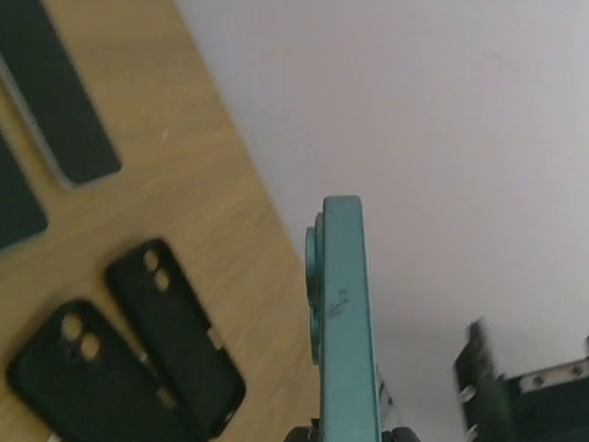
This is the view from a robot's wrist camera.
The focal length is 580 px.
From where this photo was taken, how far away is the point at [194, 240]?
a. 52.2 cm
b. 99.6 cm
a. 52.2 cm

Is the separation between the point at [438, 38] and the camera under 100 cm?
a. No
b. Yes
b. Yes

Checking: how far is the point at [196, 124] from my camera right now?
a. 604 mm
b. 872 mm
a. 604 mm

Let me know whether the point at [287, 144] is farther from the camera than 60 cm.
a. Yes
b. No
a. Yes

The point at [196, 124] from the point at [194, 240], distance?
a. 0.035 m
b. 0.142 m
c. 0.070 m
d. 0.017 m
b. 0.142 m

